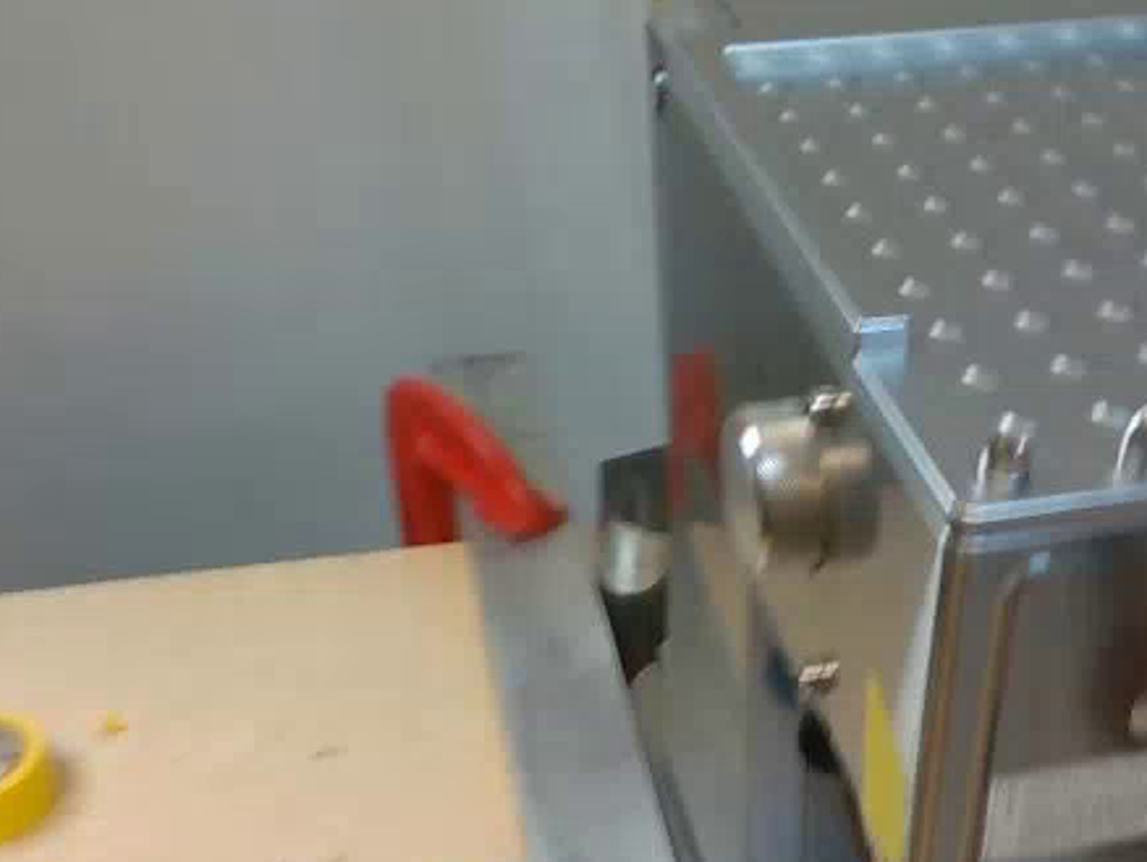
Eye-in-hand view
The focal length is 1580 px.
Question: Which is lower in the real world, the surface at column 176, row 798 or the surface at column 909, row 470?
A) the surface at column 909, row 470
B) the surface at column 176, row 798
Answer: B)

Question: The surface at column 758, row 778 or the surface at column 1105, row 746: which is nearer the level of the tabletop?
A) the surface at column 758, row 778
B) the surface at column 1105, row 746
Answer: A)

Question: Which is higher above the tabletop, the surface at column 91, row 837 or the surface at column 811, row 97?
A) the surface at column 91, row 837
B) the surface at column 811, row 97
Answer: B)

